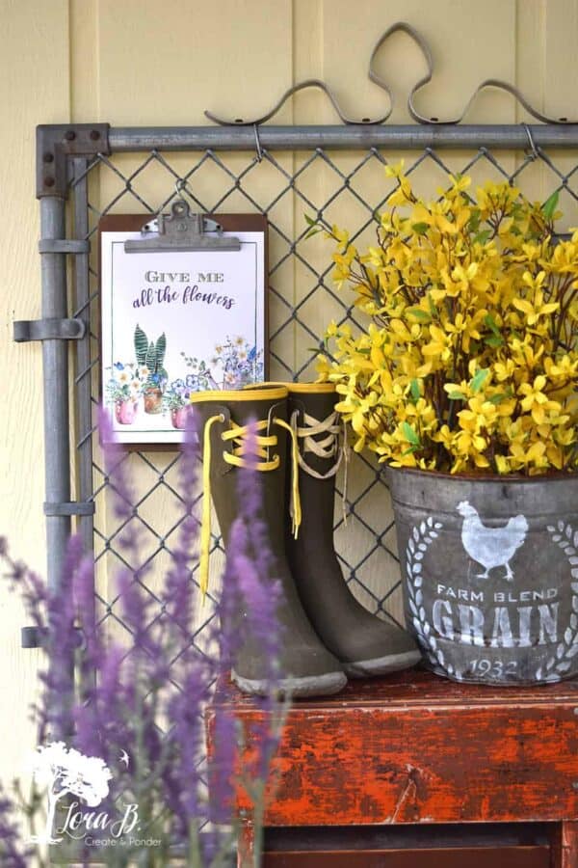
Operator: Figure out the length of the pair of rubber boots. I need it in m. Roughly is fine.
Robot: 0.4 meters
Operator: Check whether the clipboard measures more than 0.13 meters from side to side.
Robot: yes
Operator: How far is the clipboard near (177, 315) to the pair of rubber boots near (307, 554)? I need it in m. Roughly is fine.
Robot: 0.4 meters
